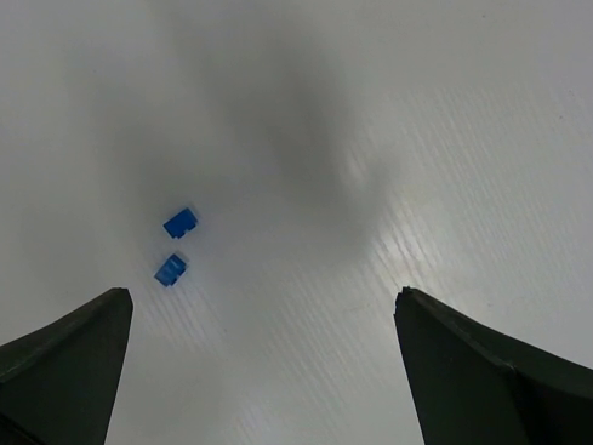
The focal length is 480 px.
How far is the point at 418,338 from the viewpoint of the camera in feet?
0.418

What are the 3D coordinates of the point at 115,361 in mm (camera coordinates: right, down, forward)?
(-51, 39, 130)

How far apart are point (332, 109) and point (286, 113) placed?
0.024 metres

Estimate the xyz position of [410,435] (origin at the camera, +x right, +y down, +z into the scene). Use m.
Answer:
(0.067, 0.126, 0.282)

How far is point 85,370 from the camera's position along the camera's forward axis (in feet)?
0.351

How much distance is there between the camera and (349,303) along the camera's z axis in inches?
10.65

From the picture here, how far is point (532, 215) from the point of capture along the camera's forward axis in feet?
0.851

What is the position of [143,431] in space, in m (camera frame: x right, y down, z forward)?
(-0.095, 0.129, 0.288)

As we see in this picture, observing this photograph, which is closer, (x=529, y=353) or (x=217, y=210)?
(x=529, y=353)

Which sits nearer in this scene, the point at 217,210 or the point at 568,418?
the point at 568,418

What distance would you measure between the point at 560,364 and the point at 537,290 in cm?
19.9

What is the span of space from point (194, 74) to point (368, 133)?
0.321 ft

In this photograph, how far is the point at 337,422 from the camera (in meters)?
0.282

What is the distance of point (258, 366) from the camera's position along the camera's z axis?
27.8 cm

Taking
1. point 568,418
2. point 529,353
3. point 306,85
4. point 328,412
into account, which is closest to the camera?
point 568,418

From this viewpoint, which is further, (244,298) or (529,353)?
(244,298)

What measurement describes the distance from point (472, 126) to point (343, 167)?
0.070m

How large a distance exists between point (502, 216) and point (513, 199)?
10mm

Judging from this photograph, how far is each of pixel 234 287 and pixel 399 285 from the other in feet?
0.304

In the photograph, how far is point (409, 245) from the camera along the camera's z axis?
26.4 centimetres

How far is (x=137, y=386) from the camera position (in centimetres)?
28.3

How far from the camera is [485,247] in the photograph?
263mm

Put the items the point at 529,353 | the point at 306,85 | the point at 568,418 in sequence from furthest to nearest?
1. the point at 306,85
2. the point at 529,353
3. the point at 568,418
